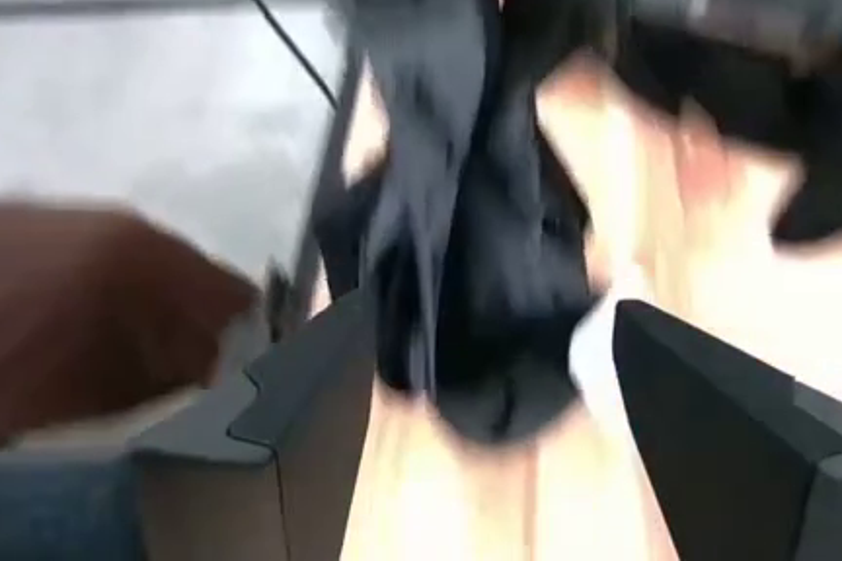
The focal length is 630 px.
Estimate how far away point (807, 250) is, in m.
0.377
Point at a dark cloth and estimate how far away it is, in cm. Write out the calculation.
Position in the image: (14, 318)
Edges: (29, 207), (35, 427)
Apparent size = √((35 - 29)² + (427 - 207)²) = 220 px
True size ≈ 23.3 cm
Distance = focal length · true size / apparent size = 630 · 23.3 / 220 = 66.7 cm
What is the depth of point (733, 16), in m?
0.167
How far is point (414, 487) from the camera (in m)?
0.335
